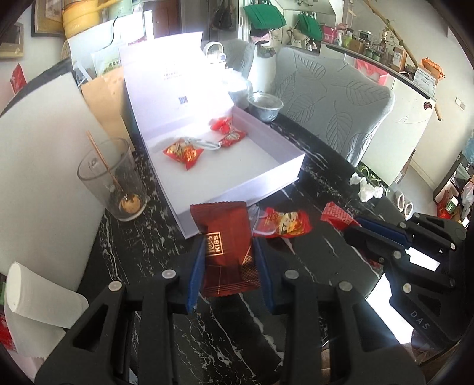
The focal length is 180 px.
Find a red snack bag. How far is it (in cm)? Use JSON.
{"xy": [181, 151], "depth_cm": 32.3}
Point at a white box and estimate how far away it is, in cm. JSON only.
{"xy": [162, 74], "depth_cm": 35.0}
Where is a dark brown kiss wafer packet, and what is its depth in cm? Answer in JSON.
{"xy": [231, 270], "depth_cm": 10.7}
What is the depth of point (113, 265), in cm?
21.1
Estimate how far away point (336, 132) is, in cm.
47.4
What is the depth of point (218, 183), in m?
0.313
